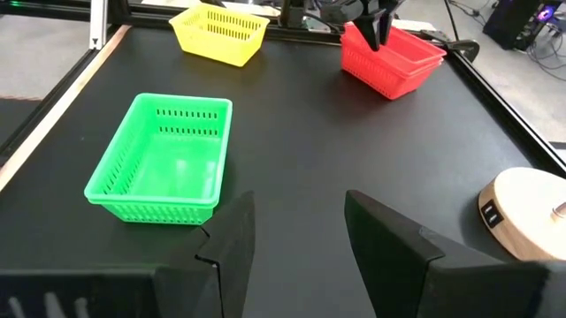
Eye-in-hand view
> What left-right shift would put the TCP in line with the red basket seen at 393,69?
right 168mm
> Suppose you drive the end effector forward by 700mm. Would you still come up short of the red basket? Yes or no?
no
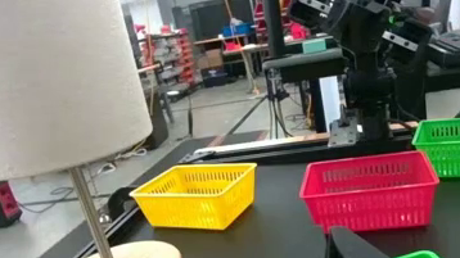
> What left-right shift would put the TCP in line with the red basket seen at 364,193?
right 76mm
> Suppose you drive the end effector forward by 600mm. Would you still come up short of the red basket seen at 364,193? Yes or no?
no
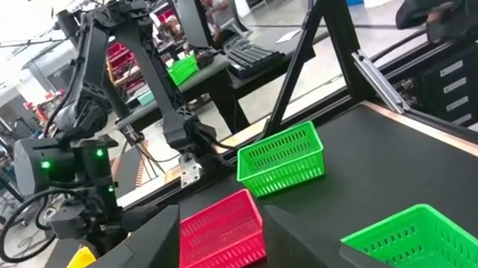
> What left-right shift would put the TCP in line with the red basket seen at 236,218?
right 60mm
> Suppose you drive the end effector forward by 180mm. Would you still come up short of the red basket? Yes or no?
yes
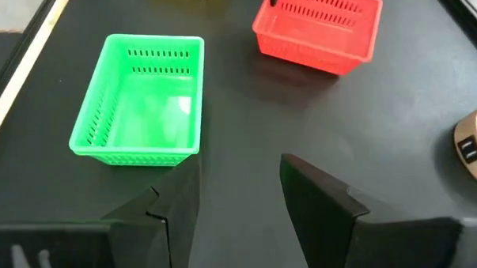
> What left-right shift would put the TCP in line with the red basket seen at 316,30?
right 136mm
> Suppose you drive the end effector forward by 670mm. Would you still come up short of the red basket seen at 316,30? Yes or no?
no
